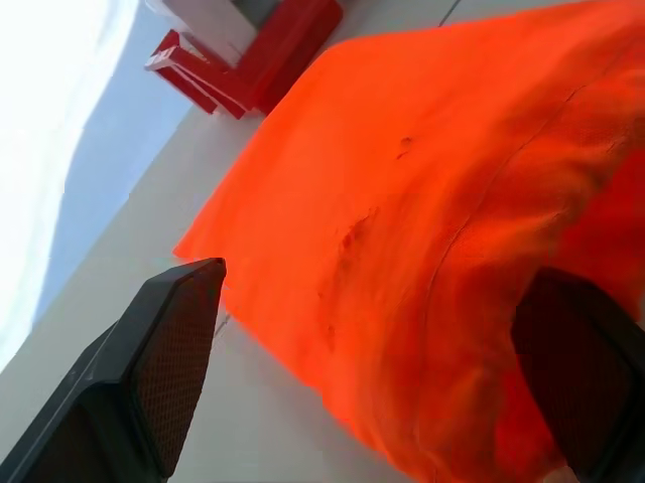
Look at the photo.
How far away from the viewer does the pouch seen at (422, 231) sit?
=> That's 8.0 cm.
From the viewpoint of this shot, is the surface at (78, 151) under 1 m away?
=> yes
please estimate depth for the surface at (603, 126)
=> 7.2 cm, roughly.
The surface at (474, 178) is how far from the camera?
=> 7.7 cm or so.
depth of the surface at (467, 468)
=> The depth is 6.9 cm.
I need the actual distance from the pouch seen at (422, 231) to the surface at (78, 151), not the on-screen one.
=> Roughly 74.7 cm.
